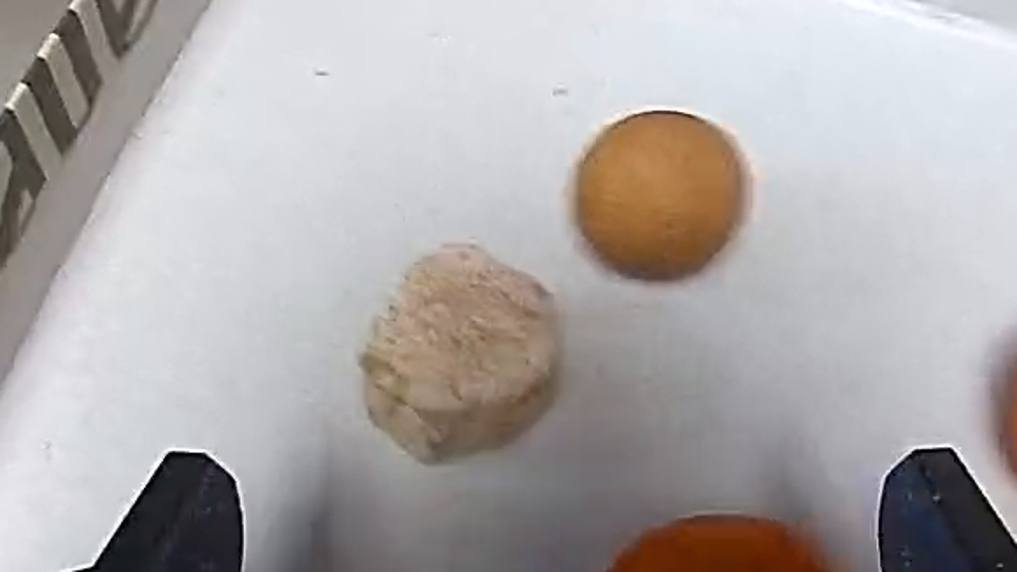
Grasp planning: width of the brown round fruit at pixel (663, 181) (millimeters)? 27 mm.
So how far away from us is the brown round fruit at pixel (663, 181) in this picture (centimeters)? 16.2 cm.
